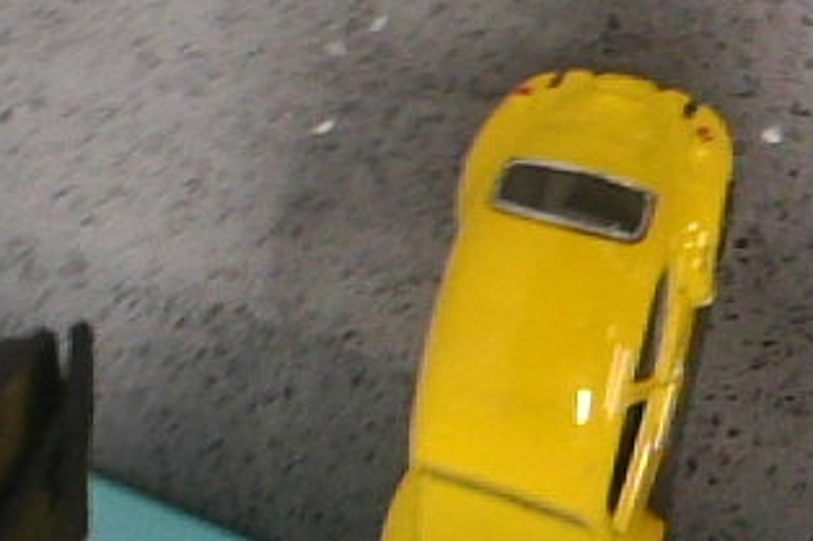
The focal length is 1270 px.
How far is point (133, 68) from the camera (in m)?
0.266
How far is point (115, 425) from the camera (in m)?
0.267
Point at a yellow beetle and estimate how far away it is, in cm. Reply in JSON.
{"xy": [521, 537], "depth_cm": 20.7}
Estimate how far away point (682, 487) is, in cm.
22.9
